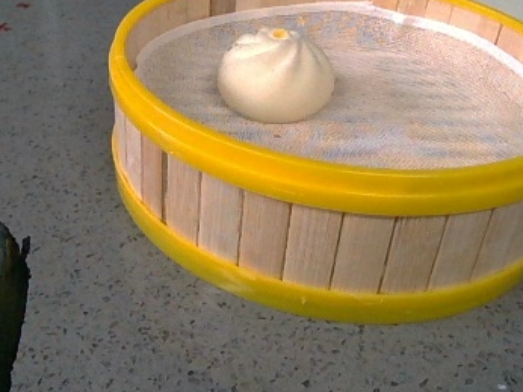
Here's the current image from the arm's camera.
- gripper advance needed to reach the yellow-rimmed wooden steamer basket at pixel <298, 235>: 8.8 centimeters
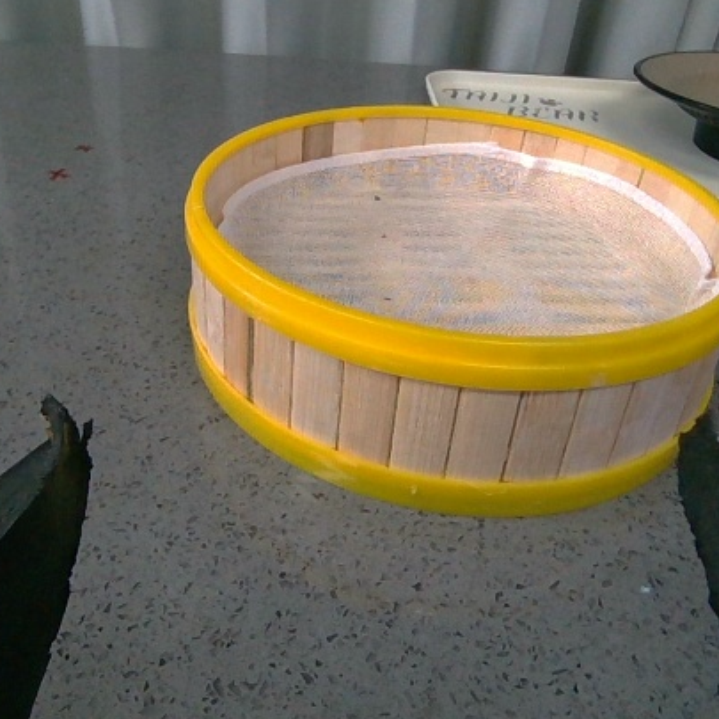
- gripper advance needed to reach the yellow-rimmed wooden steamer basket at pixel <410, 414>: 9.0 centimeters
